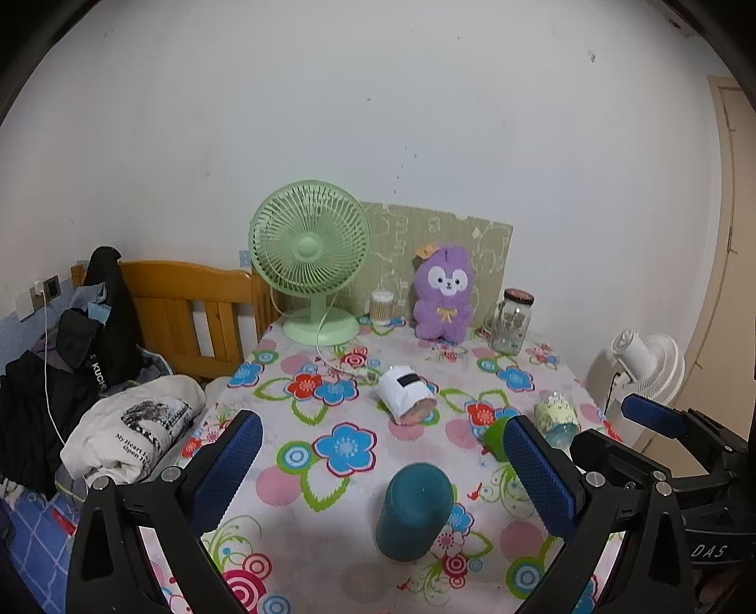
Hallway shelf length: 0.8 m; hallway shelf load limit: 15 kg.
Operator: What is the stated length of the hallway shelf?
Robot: The stated length of the hallway shelf is 0.8 m.
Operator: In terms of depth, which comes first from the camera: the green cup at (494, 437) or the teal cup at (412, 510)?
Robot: The teal cup.
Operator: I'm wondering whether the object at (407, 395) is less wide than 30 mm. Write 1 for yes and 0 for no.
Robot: 0
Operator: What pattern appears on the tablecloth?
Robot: Colourful flowers, leaves and circles
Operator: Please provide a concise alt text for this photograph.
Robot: A gripper reaches over a table with a patterned cloth that holds assorted household items in a bedroom.
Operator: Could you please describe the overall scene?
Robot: The view shows a cluttered table in a room with pale walls, with the two jaws of a gripper in the foreground. A fan, a plush toy, a glass jar and several other items stand on the table. A wooden bed frame and a pile of clothing are on the left, while a second fan and a door are on the right.
